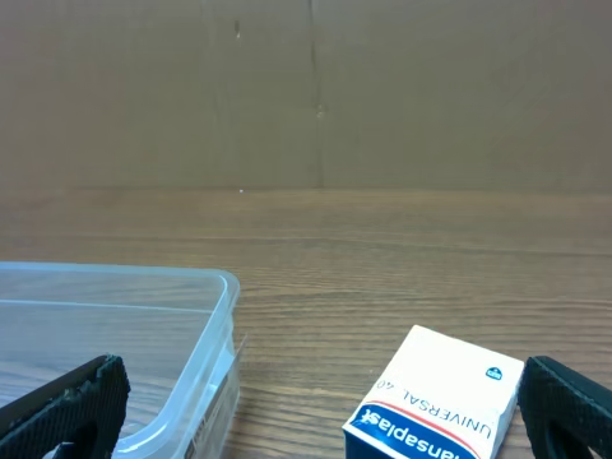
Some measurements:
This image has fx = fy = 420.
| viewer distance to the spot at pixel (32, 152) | 0.694 m. |
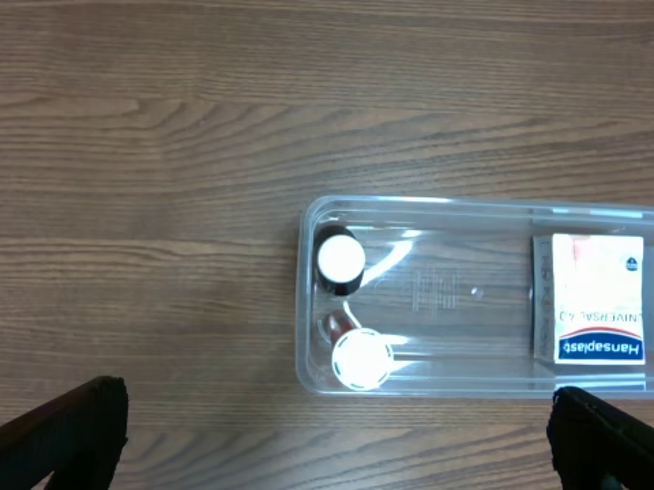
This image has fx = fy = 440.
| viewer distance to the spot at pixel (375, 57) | 0.403 m. |
